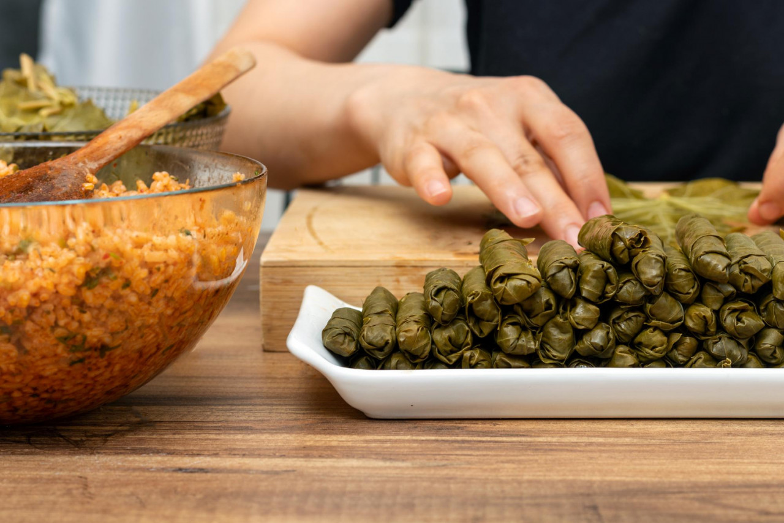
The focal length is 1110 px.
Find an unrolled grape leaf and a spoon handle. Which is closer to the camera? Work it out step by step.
Unrolled grape leaf: at (675, 204), depth: about 83.0 cm
Spoon handle: at (164, 109), depth: about 66.7 cm
Depths: 66.7 < 83.0
Closer: spoon handle
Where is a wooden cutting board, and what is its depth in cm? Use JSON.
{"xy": [373, 246], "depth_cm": 71.8}
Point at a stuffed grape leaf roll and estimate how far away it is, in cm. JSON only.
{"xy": [508, 267], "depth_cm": 56.9}
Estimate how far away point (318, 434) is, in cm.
57.2
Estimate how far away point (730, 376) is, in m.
0.56
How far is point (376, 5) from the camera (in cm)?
110.6
